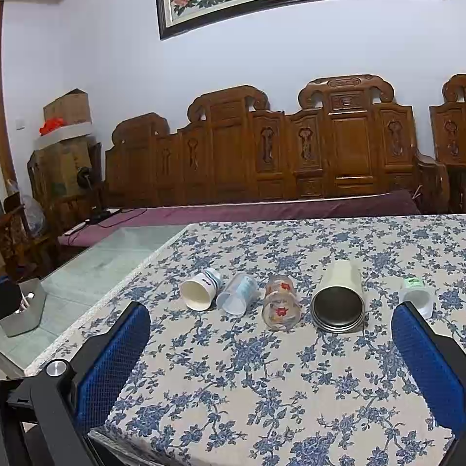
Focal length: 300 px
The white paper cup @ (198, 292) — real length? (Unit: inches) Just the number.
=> 3.6
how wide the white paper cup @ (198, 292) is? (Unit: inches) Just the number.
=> 2.6
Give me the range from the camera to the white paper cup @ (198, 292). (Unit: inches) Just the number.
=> 22.8
